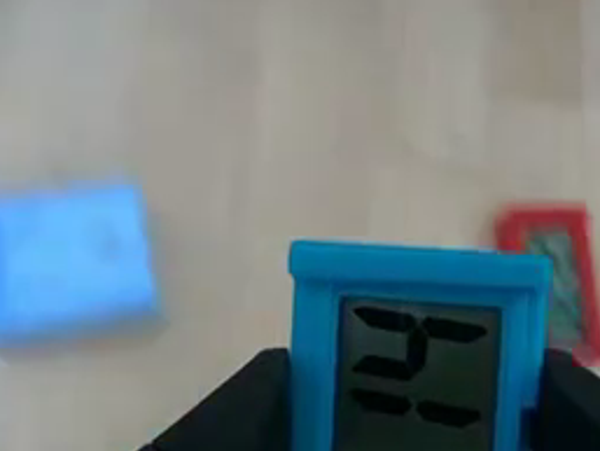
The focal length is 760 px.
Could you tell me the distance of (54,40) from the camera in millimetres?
288

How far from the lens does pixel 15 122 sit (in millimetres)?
276

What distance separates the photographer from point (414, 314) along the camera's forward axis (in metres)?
0.10

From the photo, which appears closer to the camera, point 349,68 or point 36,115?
point 36,115

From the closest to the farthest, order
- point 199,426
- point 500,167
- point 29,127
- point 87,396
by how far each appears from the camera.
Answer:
point 199,426
point 87,396
point 29,127
point 500,167

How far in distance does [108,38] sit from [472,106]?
0.15 metres

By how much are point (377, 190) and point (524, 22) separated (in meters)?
0.11

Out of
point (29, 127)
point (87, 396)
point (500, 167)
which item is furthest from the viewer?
point (500, 167)

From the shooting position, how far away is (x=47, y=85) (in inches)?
11.11

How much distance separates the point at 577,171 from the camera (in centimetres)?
31.4

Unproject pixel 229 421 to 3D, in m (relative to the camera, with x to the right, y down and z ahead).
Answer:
(-0.007, 0.021, 0.080)

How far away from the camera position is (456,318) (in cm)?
9.7

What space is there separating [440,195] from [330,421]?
21.0 centimetres

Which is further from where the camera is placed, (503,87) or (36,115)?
(503,87)

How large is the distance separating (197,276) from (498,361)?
0.19m

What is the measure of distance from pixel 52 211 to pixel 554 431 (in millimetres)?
191

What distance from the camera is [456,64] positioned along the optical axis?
31.8cm

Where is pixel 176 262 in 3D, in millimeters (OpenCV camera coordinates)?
(-44, 13, 272)

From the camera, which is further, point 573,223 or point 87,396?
point 573,223

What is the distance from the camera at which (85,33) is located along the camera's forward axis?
29.1 cm

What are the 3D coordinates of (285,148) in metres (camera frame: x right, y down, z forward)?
(-0.005, -0.029, 0.293)

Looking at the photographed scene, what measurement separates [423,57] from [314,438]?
0.800ft

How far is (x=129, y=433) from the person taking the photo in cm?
25.2
